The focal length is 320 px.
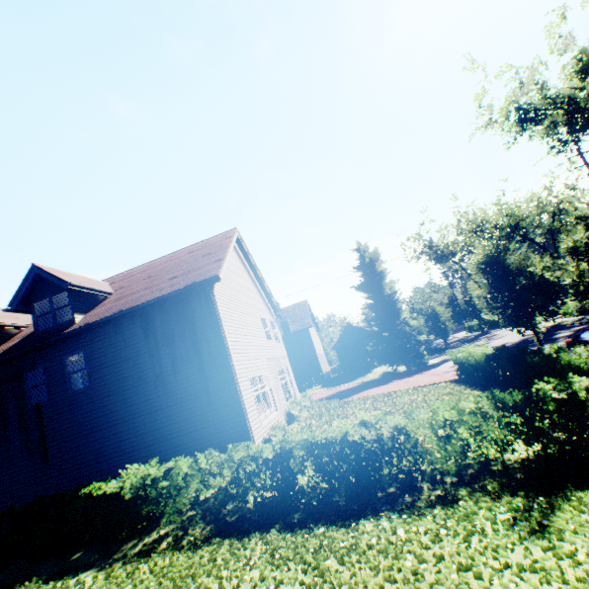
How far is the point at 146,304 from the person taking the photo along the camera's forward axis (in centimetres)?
1286

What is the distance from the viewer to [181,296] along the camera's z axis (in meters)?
13.1

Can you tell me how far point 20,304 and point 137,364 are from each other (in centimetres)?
661

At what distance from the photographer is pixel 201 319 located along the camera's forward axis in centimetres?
1278

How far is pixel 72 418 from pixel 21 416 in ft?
8.20

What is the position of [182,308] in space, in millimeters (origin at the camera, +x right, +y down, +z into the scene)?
(-4582, 618, 13008)

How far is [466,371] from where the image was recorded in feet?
59.9

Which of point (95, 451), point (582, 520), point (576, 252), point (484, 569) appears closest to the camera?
point (484, 569)

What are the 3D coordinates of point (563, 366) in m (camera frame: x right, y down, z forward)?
(8.24, 2.21, 9.52)

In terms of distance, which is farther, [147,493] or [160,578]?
[147,493]

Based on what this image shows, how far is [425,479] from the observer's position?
22.4 ft

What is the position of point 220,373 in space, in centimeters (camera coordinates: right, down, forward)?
(-284, 307, 1225)

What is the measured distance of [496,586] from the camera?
3.87 m

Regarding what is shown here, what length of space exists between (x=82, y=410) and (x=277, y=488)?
1006 cm

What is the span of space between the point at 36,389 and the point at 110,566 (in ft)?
34.2

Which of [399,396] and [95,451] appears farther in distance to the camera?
[399,396]

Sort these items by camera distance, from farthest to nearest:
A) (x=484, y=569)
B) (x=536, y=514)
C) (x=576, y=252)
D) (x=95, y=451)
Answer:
(x=576, y=252)
(x=95, y=451)
(x=536, y=514)
(x=484, y=569)

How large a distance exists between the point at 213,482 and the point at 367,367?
32368 millimetres

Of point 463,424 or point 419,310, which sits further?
point 419,310

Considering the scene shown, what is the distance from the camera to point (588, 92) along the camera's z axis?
2136 centimetres

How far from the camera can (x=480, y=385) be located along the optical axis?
1606cm

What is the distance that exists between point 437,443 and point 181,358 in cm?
959

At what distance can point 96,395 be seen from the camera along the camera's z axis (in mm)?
13049
